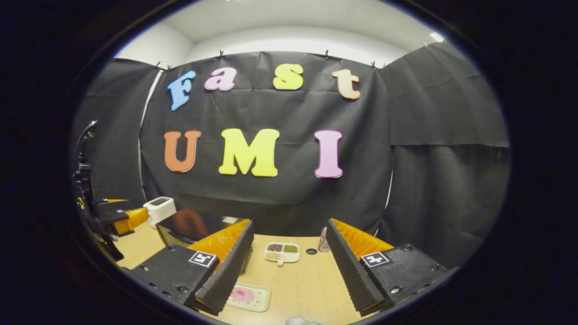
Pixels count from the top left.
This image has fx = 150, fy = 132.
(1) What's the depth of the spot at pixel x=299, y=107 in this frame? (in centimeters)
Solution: The camera is 81.0 cm from the spot at pixel x=299, y=107.
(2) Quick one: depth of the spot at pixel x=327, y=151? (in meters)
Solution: Depth: 0.777 m.
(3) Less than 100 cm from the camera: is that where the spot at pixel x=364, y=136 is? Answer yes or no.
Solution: yes
